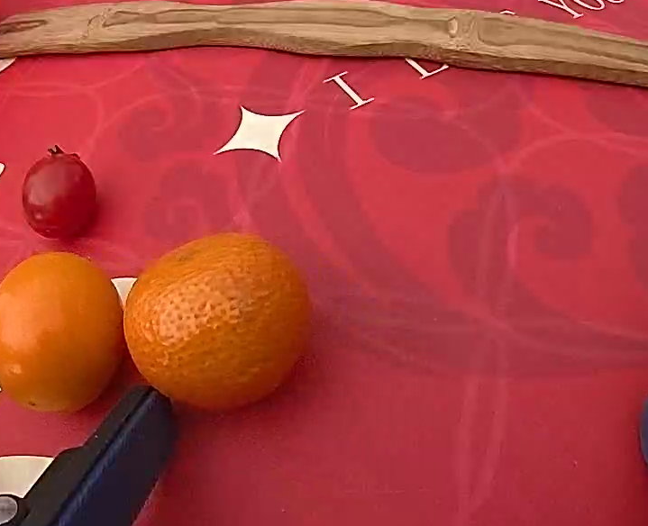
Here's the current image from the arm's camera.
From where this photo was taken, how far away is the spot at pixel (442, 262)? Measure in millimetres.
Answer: 132 millimetres
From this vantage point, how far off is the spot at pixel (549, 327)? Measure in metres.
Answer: 0.119 metres
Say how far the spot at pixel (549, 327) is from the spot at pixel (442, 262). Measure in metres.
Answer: 0.030 metres
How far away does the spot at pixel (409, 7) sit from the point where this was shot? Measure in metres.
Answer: 0.181 metres
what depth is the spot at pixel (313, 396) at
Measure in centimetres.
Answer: 11.8 centimetres
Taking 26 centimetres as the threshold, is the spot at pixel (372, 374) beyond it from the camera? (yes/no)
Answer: no
